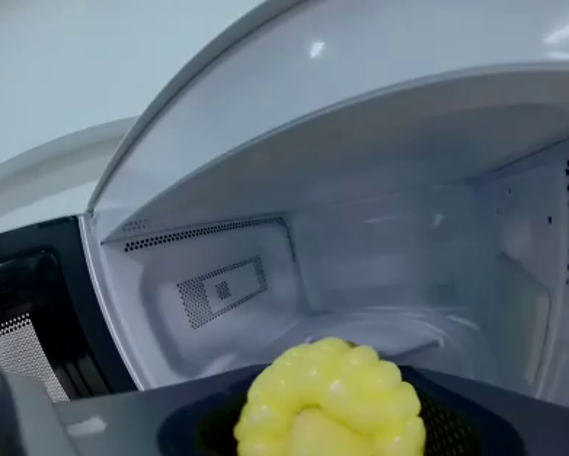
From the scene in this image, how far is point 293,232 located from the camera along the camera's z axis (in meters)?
0.377

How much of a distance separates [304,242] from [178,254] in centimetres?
20.0

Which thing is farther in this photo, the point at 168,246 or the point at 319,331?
the point at 319,331

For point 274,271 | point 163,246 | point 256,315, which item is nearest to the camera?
point 163,246

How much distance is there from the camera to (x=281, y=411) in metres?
0.058

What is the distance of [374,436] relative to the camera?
46 millimetres

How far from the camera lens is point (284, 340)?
0.290 m

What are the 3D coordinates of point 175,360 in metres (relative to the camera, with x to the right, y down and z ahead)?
(-0.114, 0.123, 0.191)

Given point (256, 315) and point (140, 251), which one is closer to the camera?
point (140, 251)

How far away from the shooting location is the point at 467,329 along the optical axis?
0.168 m

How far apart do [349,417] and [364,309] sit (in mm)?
275

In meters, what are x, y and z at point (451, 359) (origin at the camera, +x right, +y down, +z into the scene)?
(0.154, 0.123, 0.144)

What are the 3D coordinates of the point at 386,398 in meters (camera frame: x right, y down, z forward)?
(0.030, 0.054, 0.052)

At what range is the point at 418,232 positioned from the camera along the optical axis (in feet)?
0.812

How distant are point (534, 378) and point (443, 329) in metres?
0.148

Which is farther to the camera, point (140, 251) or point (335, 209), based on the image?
point (335, 209)

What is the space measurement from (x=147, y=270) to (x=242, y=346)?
0.152m

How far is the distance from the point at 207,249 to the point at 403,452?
0.863 feet

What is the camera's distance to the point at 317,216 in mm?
341

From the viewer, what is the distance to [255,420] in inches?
2.21

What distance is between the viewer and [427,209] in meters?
0.235

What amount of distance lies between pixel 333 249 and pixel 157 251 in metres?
0.236

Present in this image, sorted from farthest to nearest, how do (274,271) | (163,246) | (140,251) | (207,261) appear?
(274,271)
(207,261)
(163,246)
(140,251)
